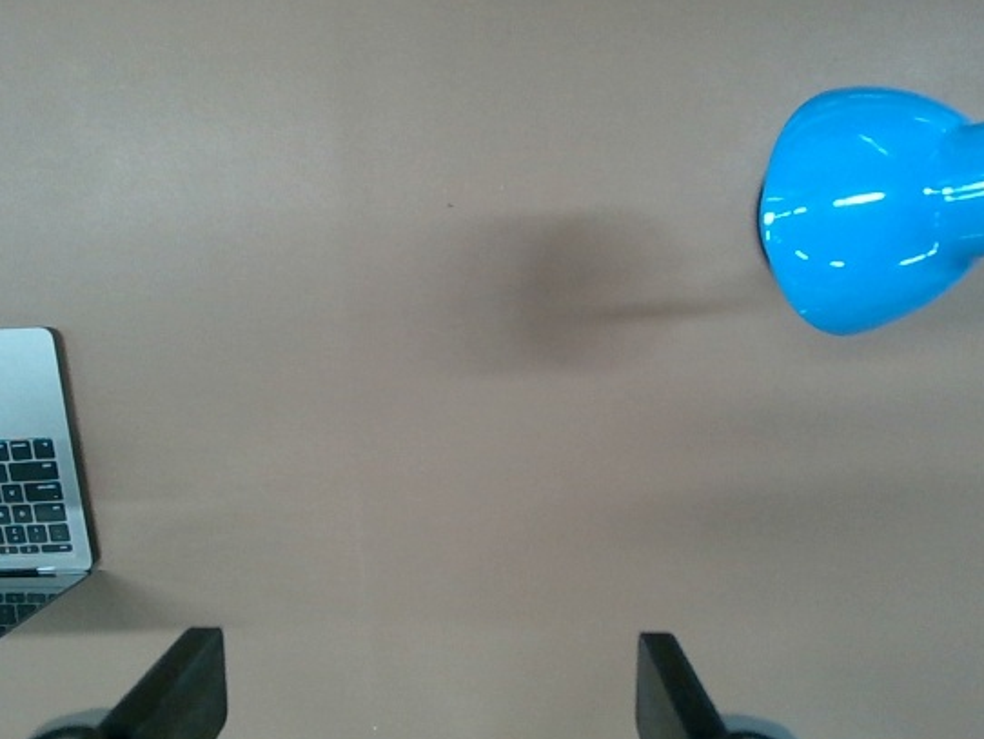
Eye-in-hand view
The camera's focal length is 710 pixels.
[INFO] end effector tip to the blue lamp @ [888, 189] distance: 267 mm
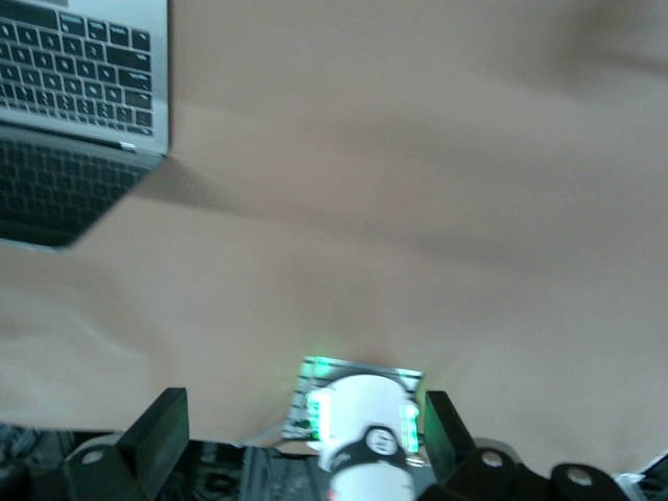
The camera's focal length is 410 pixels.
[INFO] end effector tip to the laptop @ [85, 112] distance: 409 mm
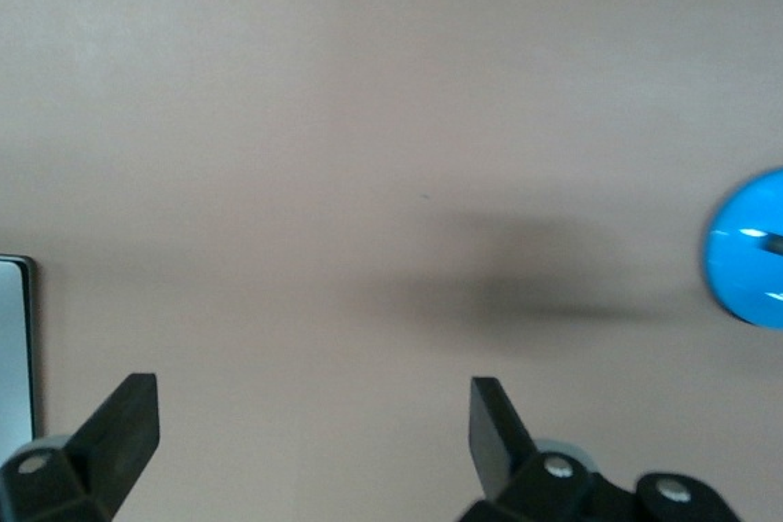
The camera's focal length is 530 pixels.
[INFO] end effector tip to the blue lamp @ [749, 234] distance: 434 mm
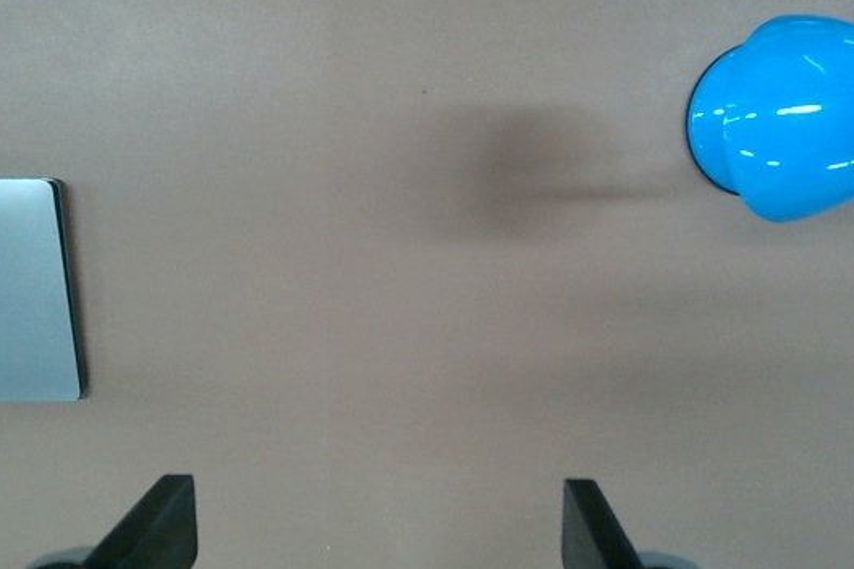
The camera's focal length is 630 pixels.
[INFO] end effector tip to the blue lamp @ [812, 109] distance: 299 mm
